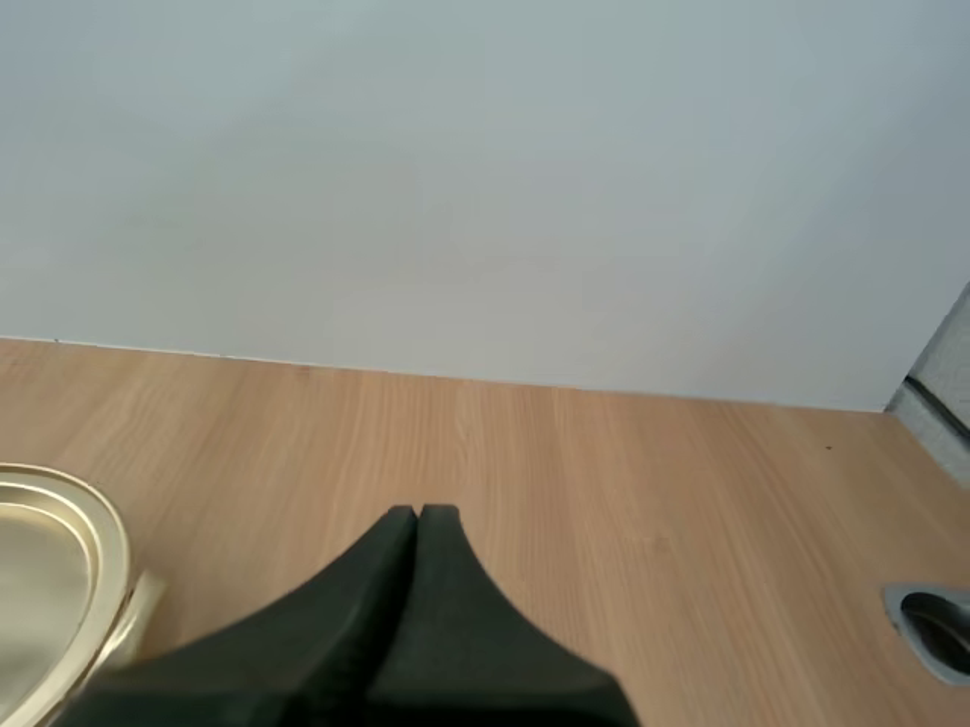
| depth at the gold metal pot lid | 27.0 centimeters |
